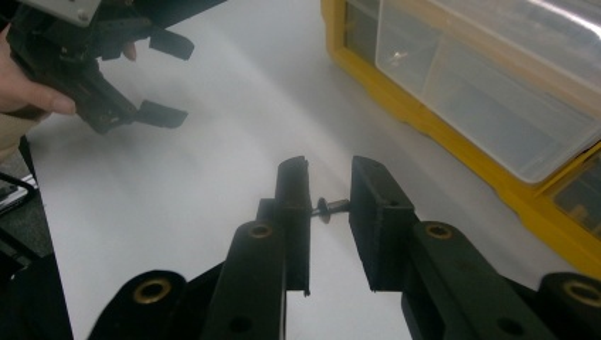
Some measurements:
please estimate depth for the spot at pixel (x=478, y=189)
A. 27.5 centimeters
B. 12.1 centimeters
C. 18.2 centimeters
A
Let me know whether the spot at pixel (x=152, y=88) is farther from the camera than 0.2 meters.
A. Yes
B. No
A
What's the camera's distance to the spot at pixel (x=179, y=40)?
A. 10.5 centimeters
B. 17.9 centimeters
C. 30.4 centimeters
C
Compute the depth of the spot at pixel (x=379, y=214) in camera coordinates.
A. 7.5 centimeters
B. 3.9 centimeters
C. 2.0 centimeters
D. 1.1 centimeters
A
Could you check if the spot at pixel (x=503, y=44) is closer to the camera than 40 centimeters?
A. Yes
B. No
A
